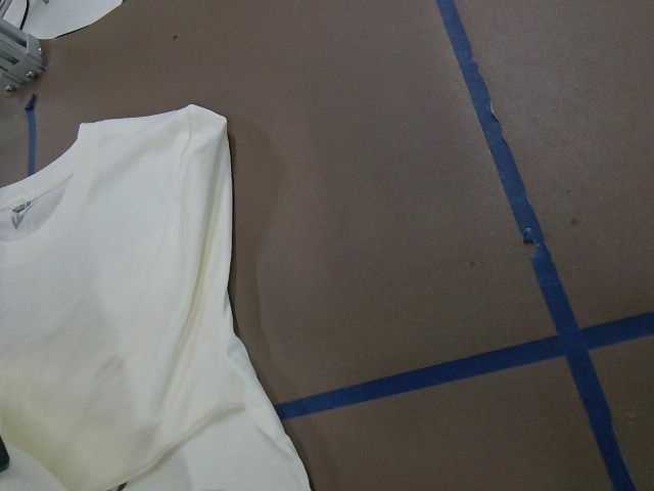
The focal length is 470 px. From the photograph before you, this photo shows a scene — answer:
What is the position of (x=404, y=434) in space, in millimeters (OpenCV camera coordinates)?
(41, 102, 253)

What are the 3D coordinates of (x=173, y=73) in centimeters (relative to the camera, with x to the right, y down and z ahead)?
(-13.2, -14.5, 40.3)

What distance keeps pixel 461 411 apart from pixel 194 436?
169mm

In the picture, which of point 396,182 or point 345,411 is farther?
point 396,182

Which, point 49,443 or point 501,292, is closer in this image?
point 501,292

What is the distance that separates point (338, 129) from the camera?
31.8 centimetres

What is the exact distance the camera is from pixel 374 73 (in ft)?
1.039

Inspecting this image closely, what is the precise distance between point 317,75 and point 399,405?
0.746 feet

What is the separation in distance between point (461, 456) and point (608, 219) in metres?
0.141

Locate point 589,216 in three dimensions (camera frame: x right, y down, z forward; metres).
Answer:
(0.133, -0.014, 0.241)

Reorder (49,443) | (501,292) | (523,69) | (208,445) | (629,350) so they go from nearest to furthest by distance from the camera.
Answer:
1. (629,350)
2. (501,292)
3. (523,69)
4. (208,445)
5. (49,443)

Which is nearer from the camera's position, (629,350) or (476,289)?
(629,350)

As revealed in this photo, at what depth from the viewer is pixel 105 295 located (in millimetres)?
371

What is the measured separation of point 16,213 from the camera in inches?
17.58

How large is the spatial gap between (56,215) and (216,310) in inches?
8.47

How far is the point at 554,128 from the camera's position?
259 mm

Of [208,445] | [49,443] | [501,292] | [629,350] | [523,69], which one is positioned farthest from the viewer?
[49,443]

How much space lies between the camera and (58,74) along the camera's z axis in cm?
47.3

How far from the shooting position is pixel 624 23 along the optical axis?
0.256 meters

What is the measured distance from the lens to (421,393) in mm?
254

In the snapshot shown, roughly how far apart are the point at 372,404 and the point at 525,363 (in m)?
0.085

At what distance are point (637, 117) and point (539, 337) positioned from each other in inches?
4.89

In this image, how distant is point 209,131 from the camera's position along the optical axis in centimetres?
35.4
